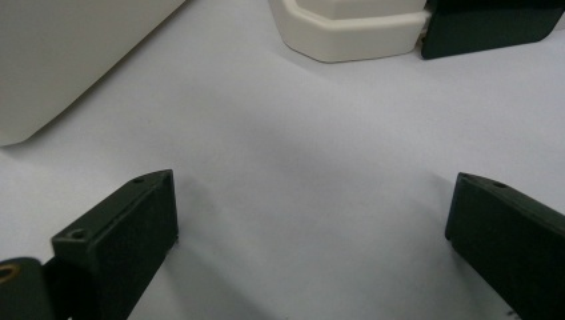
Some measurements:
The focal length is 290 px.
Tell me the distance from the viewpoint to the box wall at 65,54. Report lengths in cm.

10.5cm from the camera.

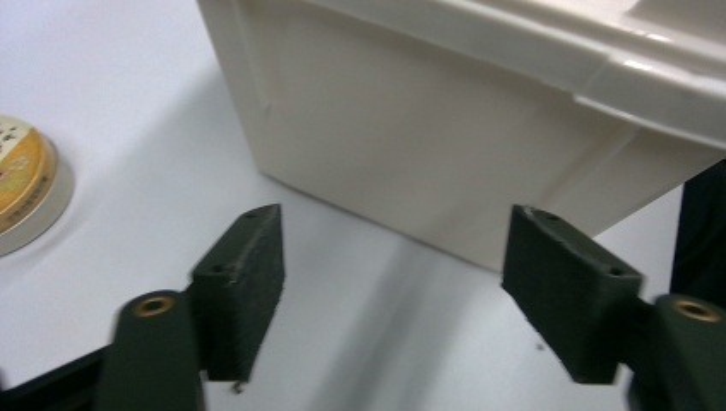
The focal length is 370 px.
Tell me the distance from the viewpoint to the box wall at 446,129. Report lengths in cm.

11.3cm from the camera.

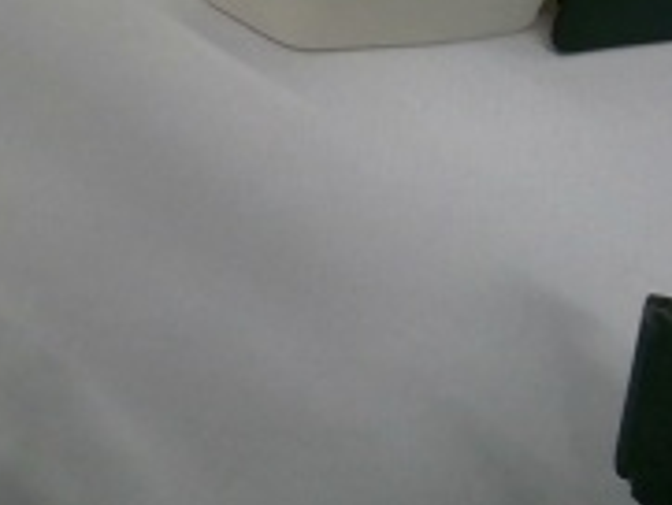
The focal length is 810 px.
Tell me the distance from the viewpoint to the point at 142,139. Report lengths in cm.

13.2cm from the camera.

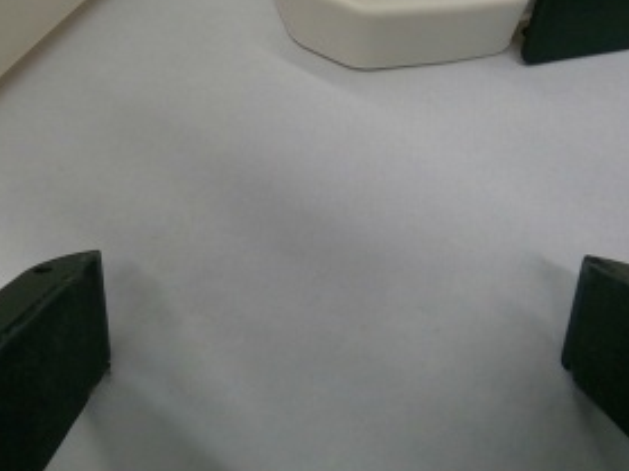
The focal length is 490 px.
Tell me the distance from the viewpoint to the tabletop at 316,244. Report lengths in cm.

11.1cm from the camera.

